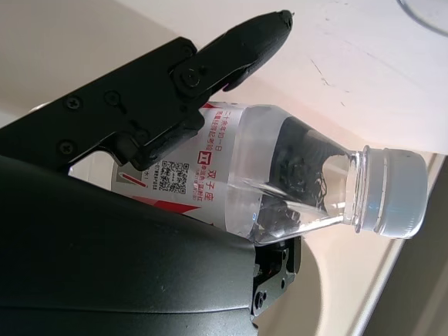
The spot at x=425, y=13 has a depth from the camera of 0.221 m.
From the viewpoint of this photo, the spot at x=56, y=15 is 0.570 m away.
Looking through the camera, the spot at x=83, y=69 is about 0.620 m away.
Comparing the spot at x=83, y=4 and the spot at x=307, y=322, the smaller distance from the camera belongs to the spot at x=83, y=4.
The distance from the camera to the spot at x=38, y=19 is 0.569 m.
